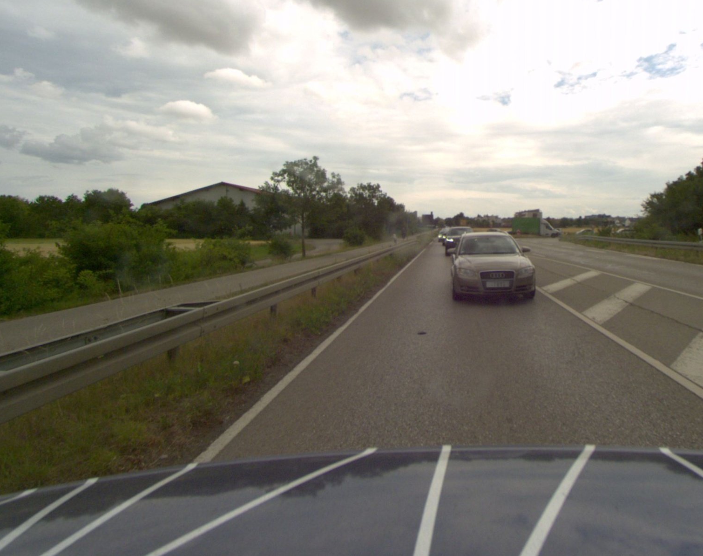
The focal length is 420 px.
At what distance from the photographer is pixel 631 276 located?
38.8 feet

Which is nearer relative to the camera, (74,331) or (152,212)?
(74,331)

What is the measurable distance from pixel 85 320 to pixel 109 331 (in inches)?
61.4

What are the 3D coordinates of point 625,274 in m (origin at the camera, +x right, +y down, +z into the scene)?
(9.02, -0.05, 12.40)

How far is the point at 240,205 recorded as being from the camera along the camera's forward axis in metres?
69.3

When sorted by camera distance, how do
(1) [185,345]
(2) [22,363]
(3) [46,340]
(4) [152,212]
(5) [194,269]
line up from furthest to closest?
(4) [152,212] > (5) [194,269] > (3) [46,340] > (2) [22,363] > (1) [185,345]

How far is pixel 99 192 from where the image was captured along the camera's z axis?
7383 centimetres

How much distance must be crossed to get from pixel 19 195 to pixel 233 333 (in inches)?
3836

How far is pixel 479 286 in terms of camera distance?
801cm

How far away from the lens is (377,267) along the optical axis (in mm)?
15440

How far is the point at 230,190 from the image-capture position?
82640 mm

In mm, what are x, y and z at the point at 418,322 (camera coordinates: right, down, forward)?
(1279, 787, 7651)

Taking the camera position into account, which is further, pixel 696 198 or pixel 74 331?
pixel 696 198

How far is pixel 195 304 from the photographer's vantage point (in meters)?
11.4

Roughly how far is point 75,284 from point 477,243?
9743mm

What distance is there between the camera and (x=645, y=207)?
30196 mm

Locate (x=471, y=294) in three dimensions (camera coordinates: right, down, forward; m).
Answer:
(2.42, 0.33, 8.12)

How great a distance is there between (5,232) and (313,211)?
17653mm

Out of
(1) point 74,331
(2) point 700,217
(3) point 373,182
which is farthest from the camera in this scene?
(3) point 373,182

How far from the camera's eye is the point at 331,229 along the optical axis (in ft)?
254

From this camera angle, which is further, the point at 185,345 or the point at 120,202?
the point at 120,202

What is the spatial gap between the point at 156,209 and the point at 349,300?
229ft

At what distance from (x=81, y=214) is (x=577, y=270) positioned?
254 ft
